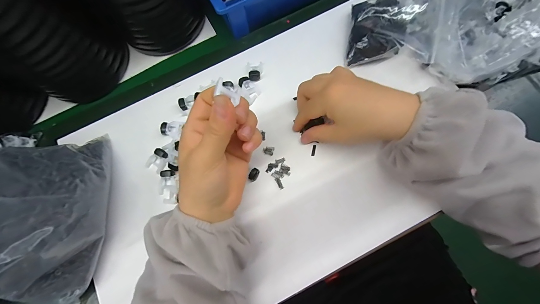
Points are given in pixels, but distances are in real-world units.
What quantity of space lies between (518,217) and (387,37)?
23.2 centimetres

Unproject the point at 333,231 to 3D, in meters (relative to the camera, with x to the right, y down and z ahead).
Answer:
(0.077, 0.096, 0.282)

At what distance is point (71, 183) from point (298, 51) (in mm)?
332

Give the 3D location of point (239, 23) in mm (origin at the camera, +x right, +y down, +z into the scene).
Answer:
(-43, -182, 329)

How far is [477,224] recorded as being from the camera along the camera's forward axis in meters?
0.247

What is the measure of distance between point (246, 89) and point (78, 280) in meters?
0.287

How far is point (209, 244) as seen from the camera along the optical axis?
19.4 centimetres

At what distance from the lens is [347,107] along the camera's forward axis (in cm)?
22.6

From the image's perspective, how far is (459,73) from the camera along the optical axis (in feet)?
0.922

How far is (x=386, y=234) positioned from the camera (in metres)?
0.271

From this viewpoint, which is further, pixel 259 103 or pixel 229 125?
pixel 259 103

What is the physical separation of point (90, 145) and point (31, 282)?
0.482 feet

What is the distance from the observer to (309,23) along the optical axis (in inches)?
14.94

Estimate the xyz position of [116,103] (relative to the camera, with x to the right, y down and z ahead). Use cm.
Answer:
(-22.6, -7.1, 34.1)

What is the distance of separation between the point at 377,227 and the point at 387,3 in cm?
28.7

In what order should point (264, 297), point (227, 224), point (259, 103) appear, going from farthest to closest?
1. point (259, 103)
2. point (264, 297)
3. point (227, 224)

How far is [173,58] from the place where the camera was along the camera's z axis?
370 mm

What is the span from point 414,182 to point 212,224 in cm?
21.1

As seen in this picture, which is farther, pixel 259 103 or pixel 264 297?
pixel 259 103

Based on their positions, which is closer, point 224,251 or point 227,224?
point 224,251

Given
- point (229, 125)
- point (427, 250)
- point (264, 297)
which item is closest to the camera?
point (229, 125)

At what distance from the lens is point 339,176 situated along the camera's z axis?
289 millimetres

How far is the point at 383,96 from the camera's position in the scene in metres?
0.230
